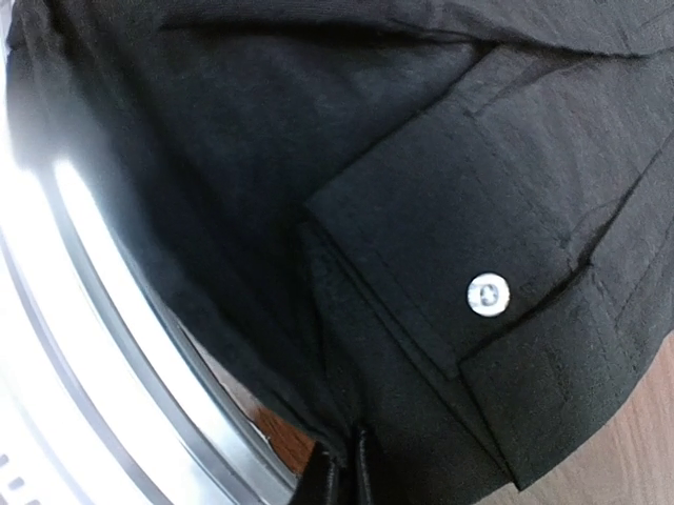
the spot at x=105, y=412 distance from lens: 8.7 centimetres
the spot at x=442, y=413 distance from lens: 9.0 centimetres
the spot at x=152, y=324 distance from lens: 9.1 centimetres
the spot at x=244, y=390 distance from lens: 9.2 centimetres
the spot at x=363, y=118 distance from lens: 9.5 centimetres
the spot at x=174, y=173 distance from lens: 9.3 centimetres
